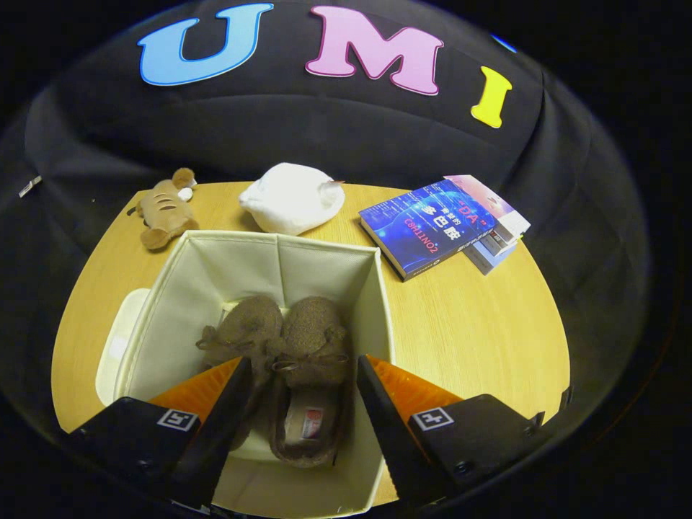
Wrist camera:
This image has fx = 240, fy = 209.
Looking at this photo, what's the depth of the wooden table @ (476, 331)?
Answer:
36.6 centimeters
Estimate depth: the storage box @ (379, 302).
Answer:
18.6 centimeters
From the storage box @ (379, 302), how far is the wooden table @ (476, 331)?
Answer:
30.0 centimeters
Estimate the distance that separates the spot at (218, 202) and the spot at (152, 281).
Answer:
25.6 centimeters
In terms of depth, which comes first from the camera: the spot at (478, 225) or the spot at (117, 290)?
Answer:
The spot at (117, 290)
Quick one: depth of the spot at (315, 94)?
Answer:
42.1 centimeters
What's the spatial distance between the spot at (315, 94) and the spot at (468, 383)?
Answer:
73.3 centimeters
